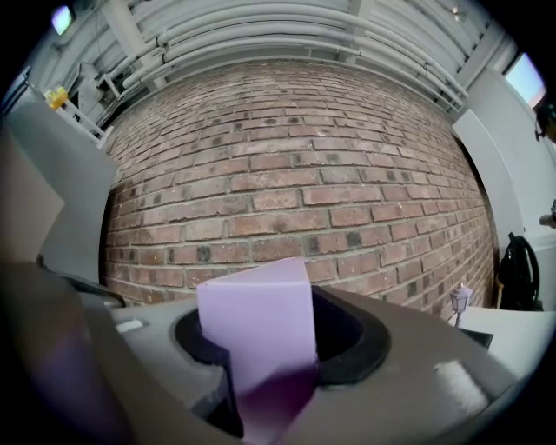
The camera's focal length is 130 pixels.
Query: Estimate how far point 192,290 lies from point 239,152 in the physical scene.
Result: approx. 0.400 m
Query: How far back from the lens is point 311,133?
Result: approx. 0.377 m
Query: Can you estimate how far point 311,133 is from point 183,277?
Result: approx. 0.564 m
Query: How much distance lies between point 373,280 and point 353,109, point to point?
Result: approx. 0.662 m
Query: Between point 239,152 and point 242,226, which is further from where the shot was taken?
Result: point 239,152
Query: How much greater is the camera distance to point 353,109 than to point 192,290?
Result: approx. 0.157 m
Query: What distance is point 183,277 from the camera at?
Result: approx. 0.275 m
